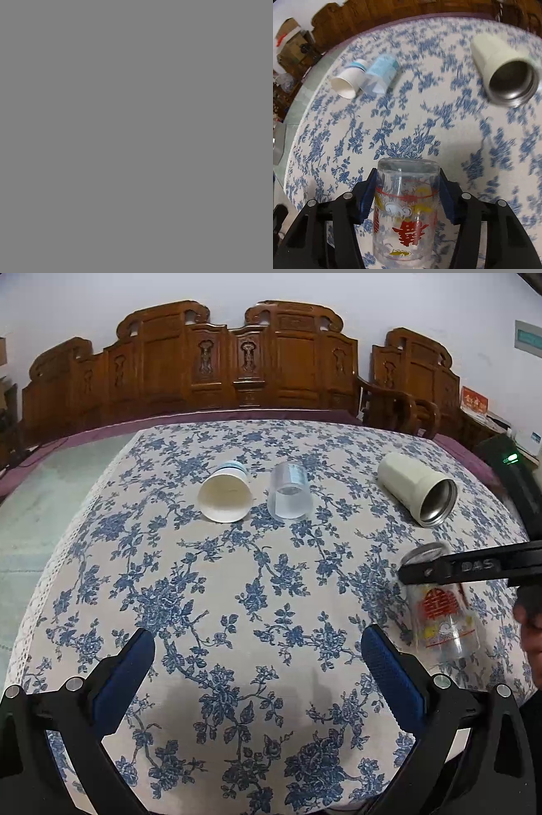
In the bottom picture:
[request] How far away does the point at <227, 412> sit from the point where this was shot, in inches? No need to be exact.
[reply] 44 in
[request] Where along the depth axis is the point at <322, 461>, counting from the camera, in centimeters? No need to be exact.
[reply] 50 cm
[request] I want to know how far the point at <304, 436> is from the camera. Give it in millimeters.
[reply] 599 mm
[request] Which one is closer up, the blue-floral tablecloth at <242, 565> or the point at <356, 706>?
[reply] the point at <356, 706>
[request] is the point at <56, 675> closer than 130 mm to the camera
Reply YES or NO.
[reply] NO
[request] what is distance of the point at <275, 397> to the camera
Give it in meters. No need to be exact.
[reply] 1.20 m
